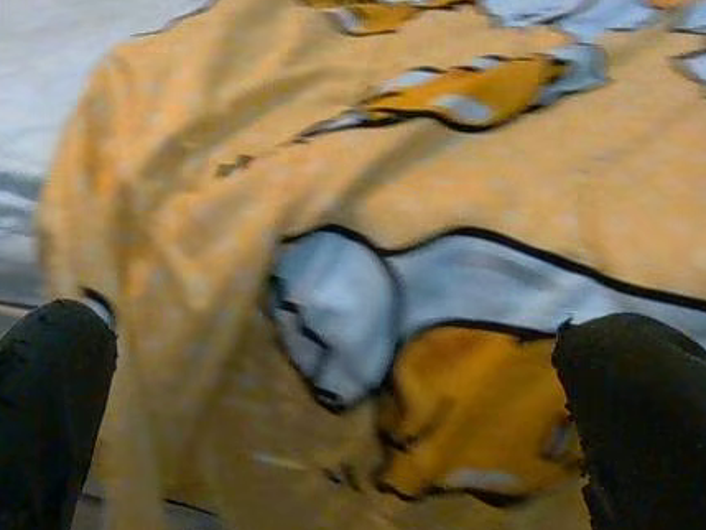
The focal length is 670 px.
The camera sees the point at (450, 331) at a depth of 392 mm.
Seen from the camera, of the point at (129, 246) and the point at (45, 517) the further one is the point at (129, 246).
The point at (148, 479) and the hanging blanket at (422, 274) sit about 226 mm from each other.
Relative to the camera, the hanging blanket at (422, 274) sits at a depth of 392 mm.
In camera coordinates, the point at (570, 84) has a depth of 498 mm.
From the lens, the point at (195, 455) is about 465 mm away.
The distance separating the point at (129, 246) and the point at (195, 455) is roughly 158 mm.
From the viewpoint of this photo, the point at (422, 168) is 418 mm away.
